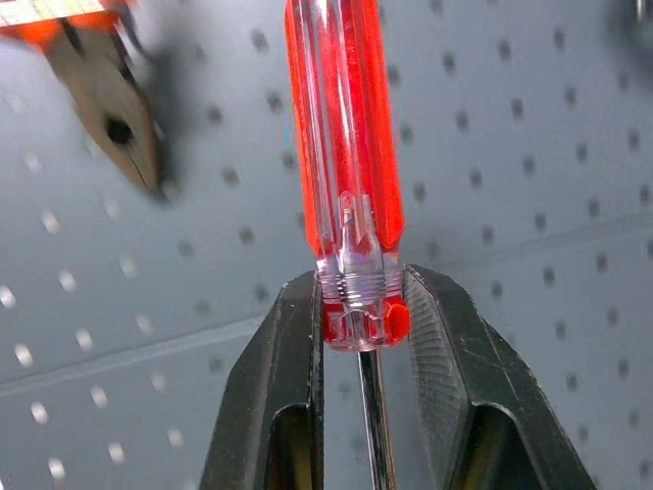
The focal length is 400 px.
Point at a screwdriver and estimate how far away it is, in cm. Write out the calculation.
Position in the image: (337, 60)
Endpoints: (311, 247), (399, 238)
Size in pixels = √((399 − 311)² + (247 − 238)²) = 88 px
Real size ≈ 2.2 cm
Distance from the camera = focal length × real size ÷ size in pixels = 400 × 2.2 ÷ 88 = 10.0 cm
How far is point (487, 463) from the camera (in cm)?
6.2
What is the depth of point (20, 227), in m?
0.158
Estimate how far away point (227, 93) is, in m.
0.159
